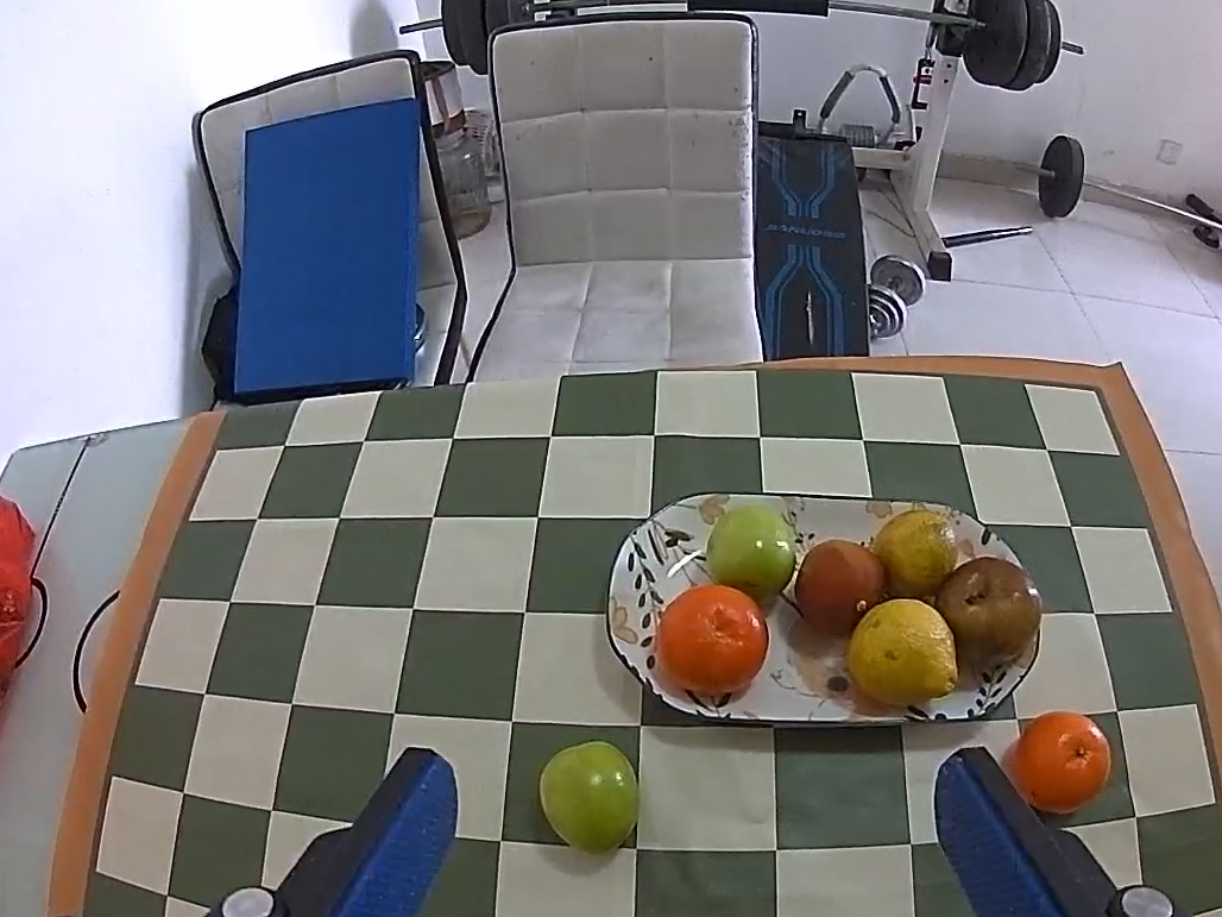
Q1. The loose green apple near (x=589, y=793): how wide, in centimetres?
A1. around 5 centimetres

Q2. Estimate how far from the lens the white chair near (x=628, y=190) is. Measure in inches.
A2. around 41 inches

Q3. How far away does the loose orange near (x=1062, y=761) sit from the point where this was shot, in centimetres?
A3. around 36 centimetres

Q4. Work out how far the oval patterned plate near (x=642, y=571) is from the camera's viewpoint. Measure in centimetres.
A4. around 46 centimetres

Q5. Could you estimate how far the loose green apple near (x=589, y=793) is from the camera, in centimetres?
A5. around 36 centimetres

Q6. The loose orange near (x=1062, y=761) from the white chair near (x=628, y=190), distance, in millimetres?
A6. around 1007 millimetres

